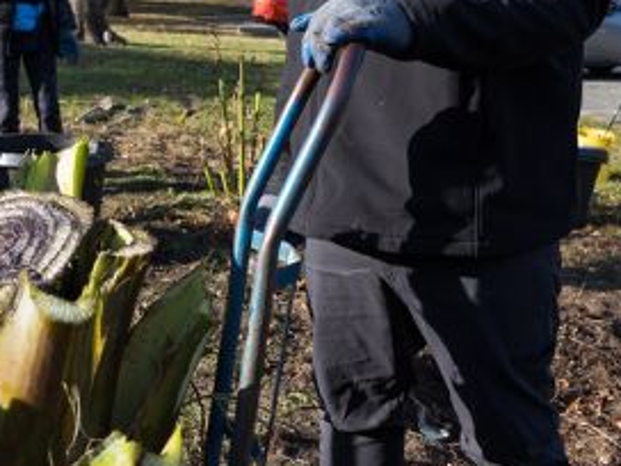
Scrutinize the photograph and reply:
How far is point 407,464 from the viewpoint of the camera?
12.2ft

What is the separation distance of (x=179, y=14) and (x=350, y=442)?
33031mm

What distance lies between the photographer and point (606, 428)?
4.16m

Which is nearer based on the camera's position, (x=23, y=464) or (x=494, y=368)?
(x=23, y=464)

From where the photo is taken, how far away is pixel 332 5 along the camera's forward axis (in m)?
1.86

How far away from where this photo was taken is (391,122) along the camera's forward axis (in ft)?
7.38

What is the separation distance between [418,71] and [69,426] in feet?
3.24

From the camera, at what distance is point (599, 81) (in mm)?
17650

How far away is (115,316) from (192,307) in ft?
0.43

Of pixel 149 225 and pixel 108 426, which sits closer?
pixel 108 426

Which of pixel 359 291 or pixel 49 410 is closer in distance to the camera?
pixel 49 410

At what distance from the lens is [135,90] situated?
39.6 feet

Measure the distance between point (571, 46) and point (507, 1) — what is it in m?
0.26

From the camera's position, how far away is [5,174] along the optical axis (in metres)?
4.79

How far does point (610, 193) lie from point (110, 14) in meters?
25.8

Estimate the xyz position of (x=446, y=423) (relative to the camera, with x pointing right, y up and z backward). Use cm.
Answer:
(44, -63, -400)

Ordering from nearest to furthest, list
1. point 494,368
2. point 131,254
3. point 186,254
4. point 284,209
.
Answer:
point 131,254
point 284,209
point 494,368
point 186,254

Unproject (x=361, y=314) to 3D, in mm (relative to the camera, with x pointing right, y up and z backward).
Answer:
(103, -165, -2451)

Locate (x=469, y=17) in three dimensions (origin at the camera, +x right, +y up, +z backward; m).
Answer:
(0.26, 0.36, -1.94)

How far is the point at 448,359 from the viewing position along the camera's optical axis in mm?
2358

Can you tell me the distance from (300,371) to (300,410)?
36 centimetres

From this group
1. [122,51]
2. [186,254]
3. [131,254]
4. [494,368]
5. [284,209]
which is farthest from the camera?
[122,51]

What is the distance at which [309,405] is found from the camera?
4060mm
